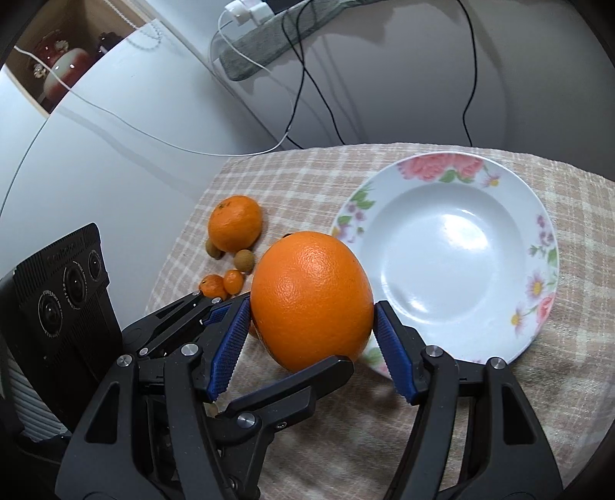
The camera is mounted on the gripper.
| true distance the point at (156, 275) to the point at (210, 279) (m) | 0.244 |
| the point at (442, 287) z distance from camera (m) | 0.152 |
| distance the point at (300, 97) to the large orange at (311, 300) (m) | 0.454 |
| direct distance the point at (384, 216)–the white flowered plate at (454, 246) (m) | 0.065 |
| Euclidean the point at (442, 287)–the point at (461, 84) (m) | 0.306 |
